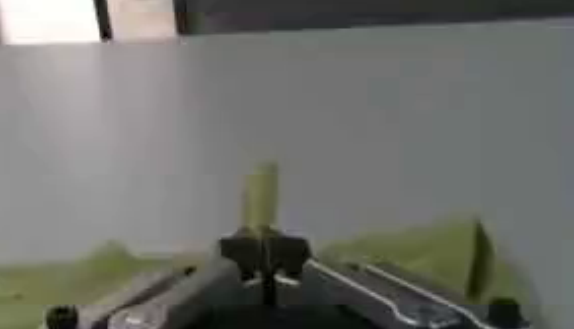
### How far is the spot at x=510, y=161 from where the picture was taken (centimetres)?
38.3 cm

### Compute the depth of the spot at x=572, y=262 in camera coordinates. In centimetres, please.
30.4 cm

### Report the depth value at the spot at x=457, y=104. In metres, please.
0.452 m

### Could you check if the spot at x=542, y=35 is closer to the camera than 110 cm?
yes

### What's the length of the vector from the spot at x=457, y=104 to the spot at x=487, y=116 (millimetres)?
25 mm

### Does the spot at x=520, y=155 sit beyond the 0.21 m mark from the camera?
yes

